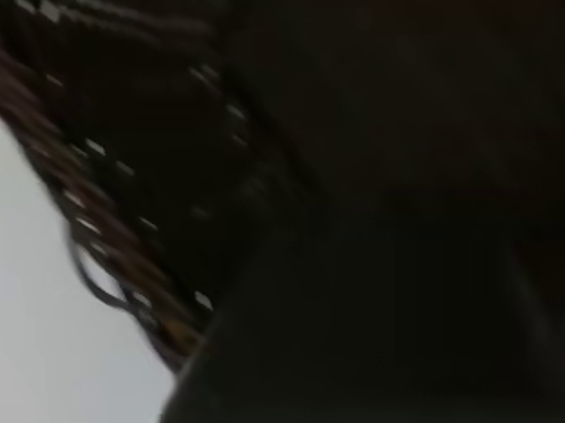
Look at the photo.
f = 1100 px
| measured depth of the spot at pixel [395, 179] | 13.8 in |
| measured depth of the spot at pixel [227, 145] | 13.8 in |
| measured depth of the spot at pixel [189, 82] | 14.0 in |
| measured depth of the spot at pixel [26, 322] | 16.6 in |
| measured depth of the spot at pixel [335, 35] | 13.9 in |
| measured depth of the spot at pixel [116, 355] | 16.1 in |
